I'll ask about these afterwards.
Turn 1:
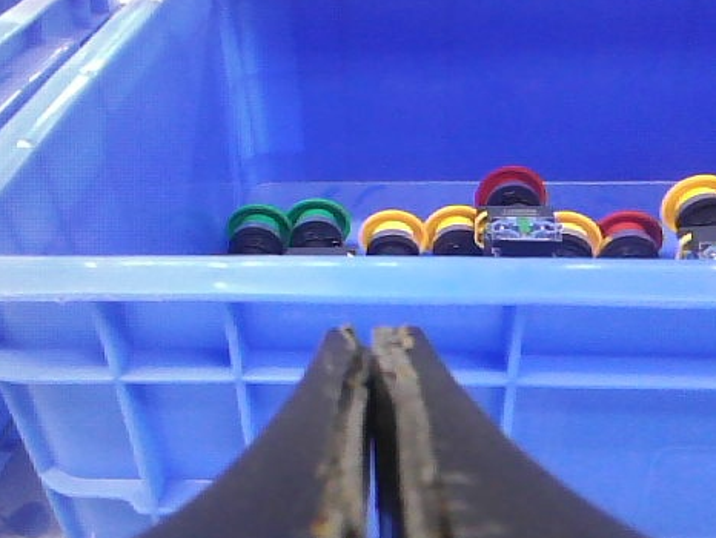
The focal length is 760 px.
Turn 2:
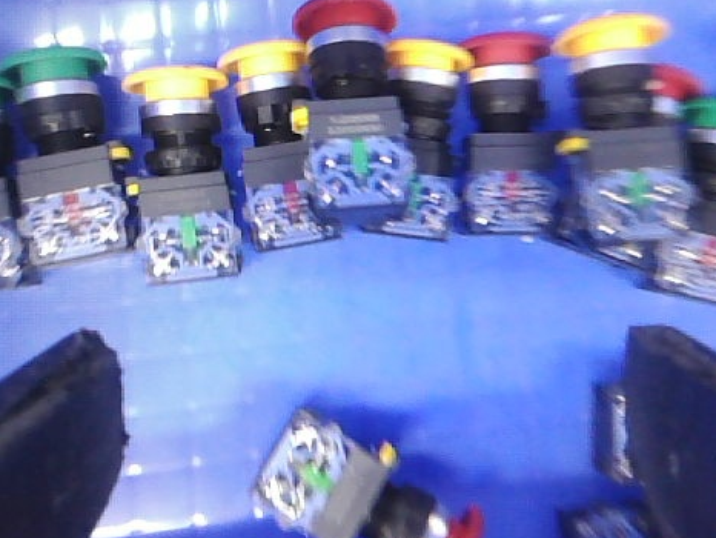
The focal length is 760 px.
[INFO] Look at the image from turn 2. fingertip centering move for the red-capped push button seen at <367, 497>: 0 cm right, 11 cm down
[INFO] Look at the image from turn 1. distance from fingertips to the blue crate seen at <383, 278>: 5 cm
